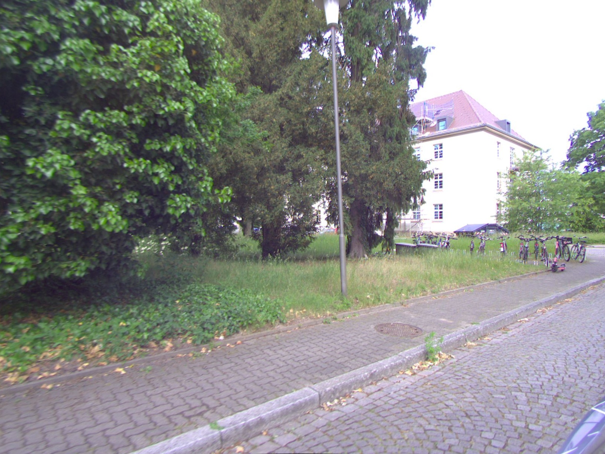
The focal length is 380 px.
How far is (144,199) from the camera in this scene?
4.44 m

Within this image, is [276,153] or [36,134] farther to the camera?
[276,153]

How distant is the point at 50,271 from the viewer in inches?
161

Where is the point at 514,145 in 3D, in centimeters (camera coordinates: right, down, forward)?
(2594, -957, 4575)

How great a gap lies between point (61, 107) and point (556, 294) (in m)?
9.72

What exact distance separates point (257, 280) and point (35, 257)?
3.98 m

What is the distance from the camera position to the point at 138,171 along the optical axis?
4.19 m

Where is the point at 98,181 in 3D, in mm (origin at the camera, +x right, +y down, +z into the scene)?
(-2200, -472, 4032)

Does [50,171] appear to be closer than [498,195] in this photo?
Yes

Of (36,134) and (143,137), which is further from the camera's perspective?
(143,137)

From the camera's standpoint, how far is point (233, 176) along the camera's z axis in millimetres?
12348

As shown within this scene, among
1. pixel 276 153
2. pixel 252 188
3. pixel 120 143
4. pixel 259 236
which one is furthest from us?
pixel 259 236

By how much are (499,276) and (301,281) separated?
252 inches

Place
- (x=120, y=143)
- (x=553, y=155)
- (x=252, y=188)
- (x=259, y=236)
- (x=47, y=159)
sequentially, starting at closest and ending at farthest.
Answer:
(x=47, y=159) < (x=120, y=143) < (x=252, y=188) < (x=259, y=236) < (x=553, y=155)

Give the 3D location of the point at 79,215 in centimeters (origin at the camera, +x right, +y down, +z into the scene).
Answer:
(-235, -12, 394)

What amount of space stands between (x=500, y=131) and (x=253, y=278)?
43.4m

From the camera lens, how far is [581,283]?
993 cm

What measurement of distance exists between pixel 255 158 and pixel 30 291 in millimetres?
5408

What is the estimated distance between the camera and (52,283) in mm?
6464

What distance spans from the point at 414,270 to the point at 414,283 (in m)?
0.68

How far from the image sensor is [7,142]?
3.63 metres

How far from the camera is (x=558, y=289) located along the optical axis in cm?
918

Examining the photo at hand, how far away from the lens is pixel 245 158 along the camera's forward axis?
9563 millimetres
